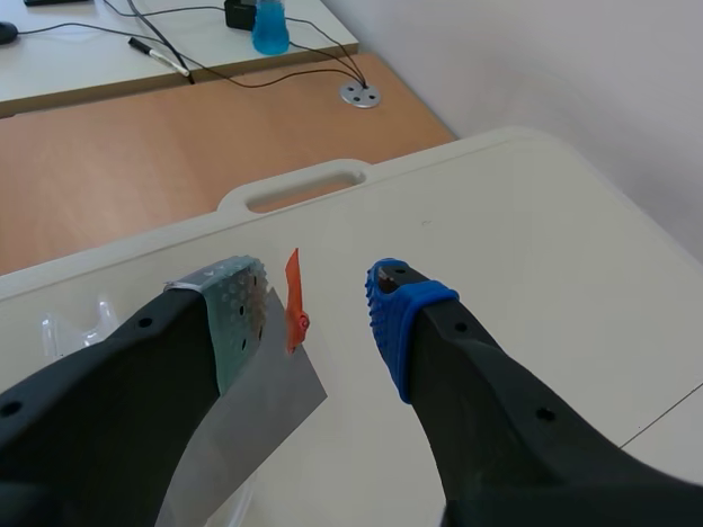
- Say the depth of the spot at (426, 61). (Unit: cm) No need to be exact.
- Around 76 cm
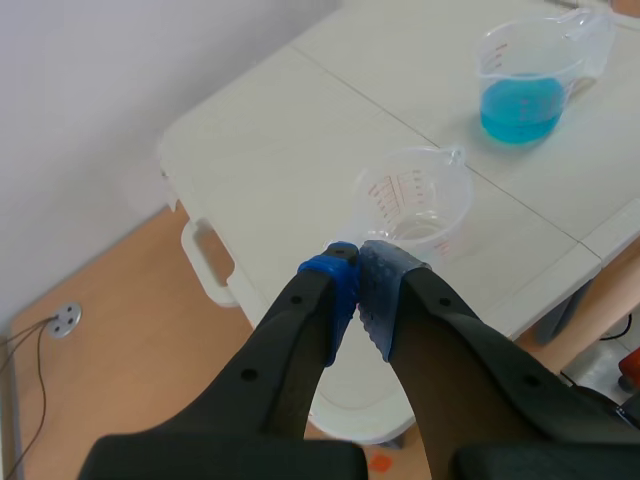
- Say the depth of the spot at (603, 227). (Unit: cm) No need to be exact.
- Around 33 cm
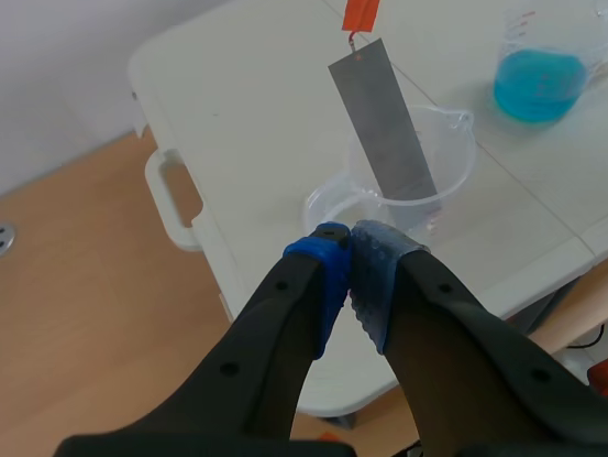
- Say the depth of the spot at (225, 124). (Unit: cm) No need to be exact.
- Around 48 cm
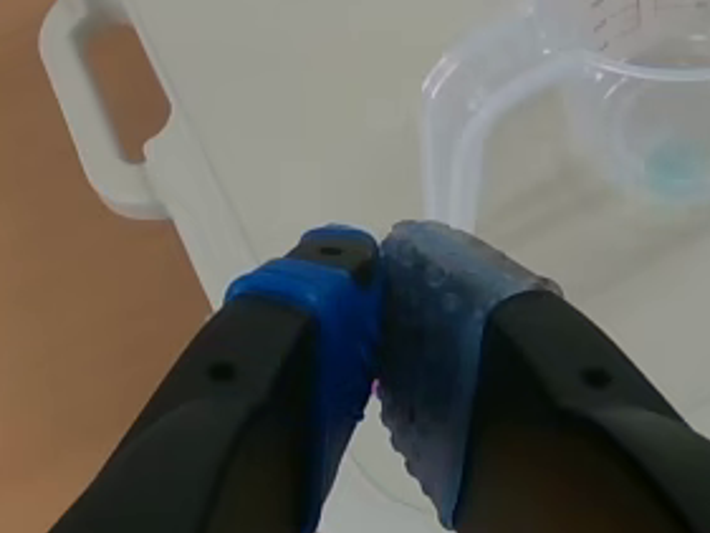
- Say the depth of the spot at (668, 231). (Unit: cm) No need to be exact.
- Around 34 cm
